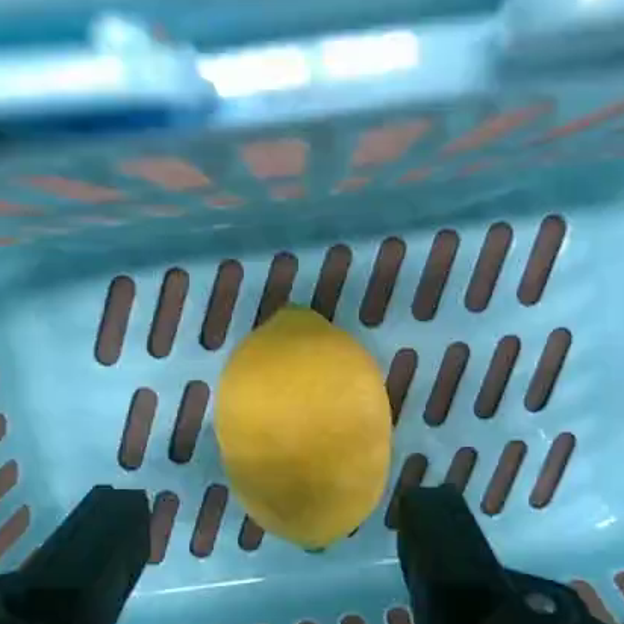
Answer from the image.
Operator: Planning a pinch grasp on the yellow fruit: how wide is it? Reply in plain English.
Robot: roughly 0.074 m
